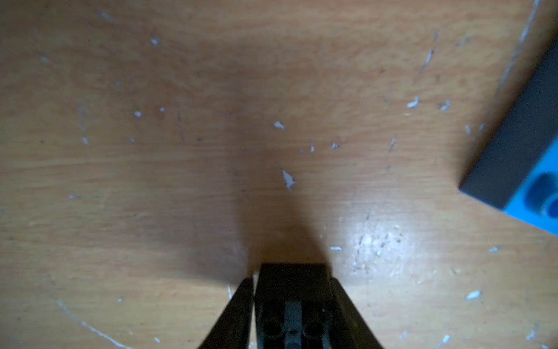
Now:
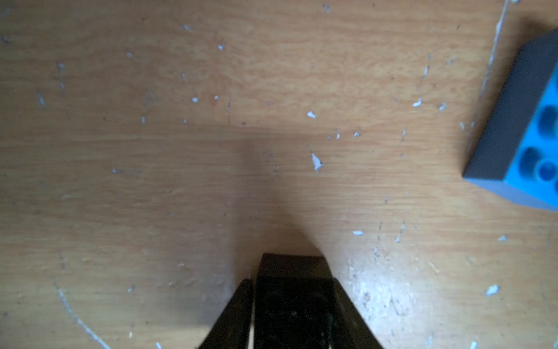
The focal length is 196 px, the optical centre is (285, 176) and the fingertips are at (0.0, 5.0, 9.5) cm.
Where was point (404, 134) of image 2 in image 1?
[392, 143]
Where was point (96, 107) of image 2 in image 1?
[29, 129]
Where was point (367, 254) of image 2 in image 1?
[345, 267]
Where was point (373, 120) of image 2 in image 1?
[356, 128]
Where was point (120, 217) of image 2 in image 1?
[92, 240]
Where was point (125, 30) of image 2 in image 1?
[29, 26]
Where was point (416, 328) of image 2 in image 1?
[391, 326]
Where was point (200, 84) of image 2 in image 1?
[139, 94]
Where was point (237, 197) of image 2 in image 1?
[205, 218]
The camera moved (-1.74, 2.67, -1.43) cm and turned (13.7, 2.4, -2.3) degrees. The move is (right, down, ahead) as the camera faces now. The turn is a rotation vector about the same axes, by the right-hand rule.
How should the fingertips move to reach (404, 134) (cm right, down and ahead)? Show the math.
In image 1: (392, 143)
Lens distortion: small
Corrected for the turn = (392, 143) rotated by (-13.7, -2.4, 2.3) degrees = (381, 194)
Parallax in y = 194 - 134 = 60 px
Pixels from centre = 194 - 176 = 18 px
Depth = (focal length · move down - pixels from centre · move ahead) / parallax = (196 · 2.67 - 18 · (-1.43)) / 60 = (523.32 - (-25.74)) / 60 = 549.06 / 60 = 9.2 cm
Right of the camera ≈ 5.5 cm
Down from the camera ≈ -1.8 cm
From the fingertips = (right, down, depth) - fingertips = (5.5, -1.8, 9.2) - (0.0, 5.0, 9.5) = (5.5, -6.8, -0.3) cm
Between the fingers? no
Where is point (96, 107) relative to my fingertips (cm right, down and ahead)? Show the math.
In image 1: (29, 129)
Lens distortion: small
Corrected for the turn = (29, 129) rotated by (-13.7, -2.4, 2.3) degrees = (17, 165)
Parallax in x = 17 - 96 = -79 px
Pixels from centre = 17 - 285 = -268 px
Depth = (focal length · move right - pixels from centre · move ahead) / parallax = (196 · (-1.74) - (-268) · (-1.43)) / (-79) = (-341.04 - 383.24) / (-79) = -724.28 / (-79) = 9.2 cm
Right of the camera ≈ -8.9 cm
Down from the camera ≈ -3.0 cm
From the fingertips = (right, down, depth) - fingertips = (-8.9, -3.0, 9.2) - (0.0, 5.0, 9.5) = (-8.9, -8.0, -0.3) cm
Between the fingers? no
